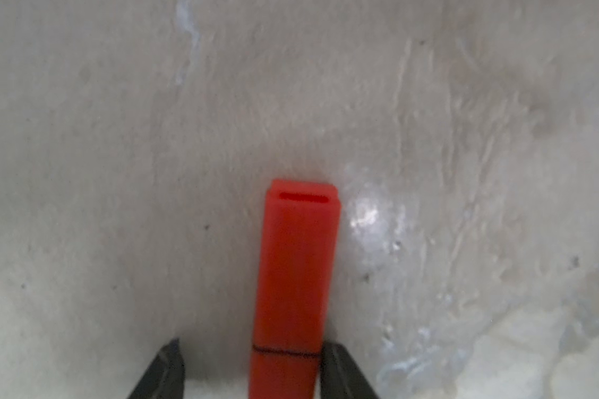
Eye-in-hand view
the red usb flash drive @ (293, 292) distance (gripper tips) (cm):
2.8
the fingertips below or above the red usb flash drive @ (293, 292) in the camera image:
below
